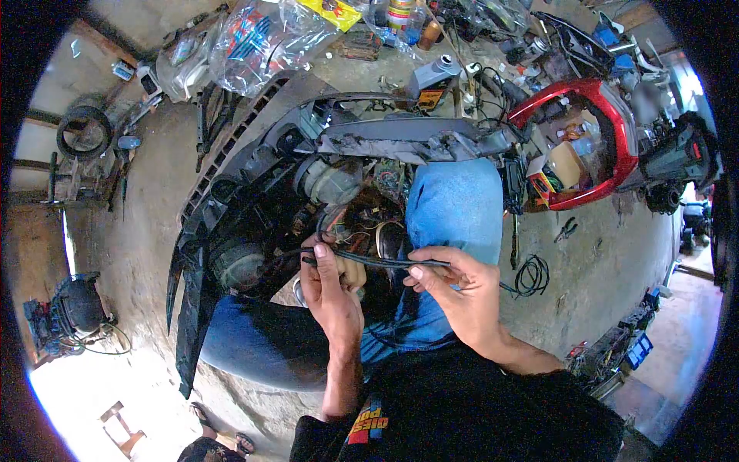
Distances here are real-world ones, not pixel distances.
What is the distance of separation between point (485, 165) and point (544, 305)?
32.10 inches

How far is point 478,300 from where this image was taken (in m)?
0.226

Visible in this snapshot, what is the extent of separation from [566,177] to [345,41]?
84.5 centimetres

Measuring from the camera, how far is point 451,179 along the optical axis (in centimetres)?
23.3

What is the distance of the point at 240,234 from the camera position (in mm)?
230

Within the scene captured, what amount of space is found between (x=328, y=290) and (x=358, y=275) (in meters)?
0.052

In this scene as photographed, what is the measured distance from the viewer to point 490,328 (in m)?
0.230

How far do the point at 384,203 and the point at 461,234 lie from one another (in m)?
0.399

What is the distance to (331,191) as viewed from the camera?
234 millimetres

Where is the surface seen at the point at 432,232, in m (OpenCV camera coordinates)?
(0.076, 0.001, 0.280)

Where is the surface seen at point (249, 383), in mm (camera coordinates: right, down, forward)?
(-490, 620, 728)

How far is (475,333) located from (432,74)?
0.538 meters

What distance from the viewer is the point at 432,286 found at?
251 mm

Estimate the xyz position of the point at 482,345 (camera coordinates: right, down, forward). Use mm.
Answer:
(134, 135, 236)

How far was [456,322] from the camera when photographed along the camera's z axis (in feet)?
0.775

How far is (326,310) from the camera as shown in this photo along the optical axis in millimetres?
251

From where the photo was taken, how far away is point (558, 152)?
570 millimetres
